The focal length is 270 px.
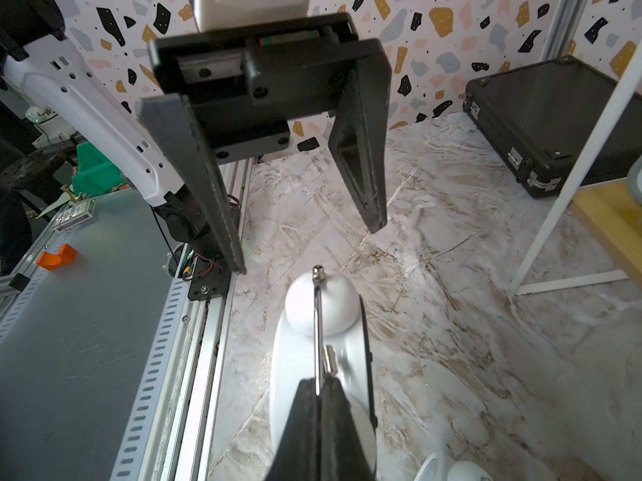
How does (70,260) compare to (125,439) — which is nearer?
(125,439)

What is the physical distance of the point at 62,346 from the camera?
1.535 feet

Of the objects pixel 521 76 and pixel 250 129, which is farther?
pixel 521 76

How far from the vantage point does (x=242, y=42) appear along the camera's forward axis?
12.4 cm

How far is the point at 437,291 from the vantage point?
1.250 ft

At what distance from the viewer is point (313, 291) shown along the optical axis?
0.12 m

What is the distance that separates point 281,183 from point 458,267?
395 mm

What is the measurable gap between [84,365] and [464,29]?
3.039ft

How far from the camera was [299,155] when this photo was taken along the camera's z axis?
66.3 cm

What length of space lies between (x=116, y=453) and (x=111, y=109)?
0.40 metres

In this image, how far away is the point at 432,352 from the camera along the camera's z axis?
336 millimetres

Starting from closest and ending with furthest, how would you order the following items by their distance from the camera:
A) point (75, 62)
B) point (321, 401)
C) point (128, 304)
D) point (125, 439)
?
1. point (321, 401)
2. point (75, 62)
3. point (125, 439)
4. point (128, 304)

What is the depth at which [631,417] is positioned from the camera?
26.2 cm

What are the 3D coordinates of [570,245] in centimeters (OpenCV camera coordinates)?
(34.9, 0.6, 37.7)

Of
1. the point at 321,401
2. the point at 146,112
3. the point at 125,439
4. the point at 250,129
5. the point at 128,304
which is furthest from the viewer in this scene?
the point at 128,304

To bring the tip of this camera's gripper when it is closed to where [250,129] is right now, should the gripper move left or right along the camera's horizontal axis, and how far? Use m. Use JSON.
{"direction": "left", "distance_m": 0.041}

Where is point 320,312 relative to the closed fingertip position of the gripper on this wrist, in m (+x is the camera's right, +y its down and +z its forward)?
(-0.001, -0.022, 0.015)

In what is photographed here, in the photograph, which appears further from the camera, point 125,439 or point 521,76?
point 521,76

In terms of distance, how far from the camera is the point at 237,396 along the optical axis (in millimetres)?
356

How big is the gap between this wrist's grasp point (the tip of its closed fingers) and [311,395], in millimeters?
13

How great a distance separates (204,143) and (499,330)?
37.5 cm

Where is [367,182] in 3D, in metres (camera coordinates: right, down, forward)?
(0.026, -0.031, 0.152)

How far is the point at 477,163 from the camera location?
0.51 metres

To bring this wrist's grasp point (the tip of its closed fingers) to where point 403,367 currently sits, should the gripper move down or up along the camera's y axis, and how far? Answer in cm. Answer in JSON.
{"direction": "down", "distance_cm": 9.6}

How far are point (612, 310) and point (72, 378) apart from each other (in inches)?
29.81

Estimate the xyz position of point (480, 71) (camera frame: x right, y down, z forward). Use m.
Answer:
(0.373, -0.370, 0.628)

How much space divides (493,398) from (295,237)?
35.5 centimetres
